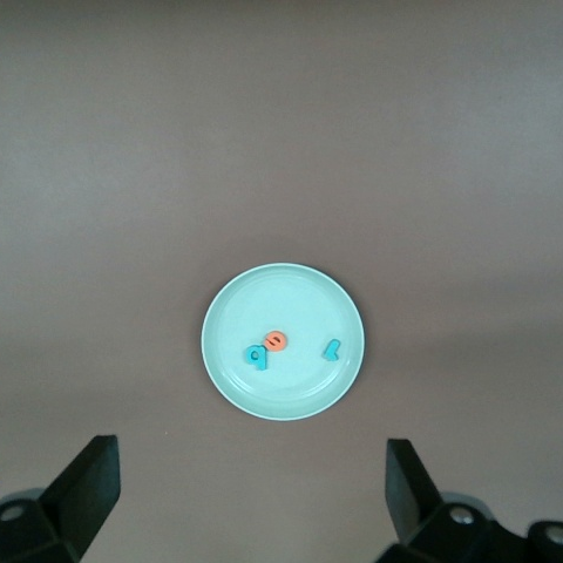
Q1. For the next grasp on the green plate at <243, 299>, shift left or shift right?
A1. left

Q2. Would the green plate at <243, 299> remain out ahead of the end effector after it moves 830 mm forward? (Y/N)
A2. N.

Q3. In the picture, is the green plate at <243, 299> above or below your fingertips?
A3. Above.

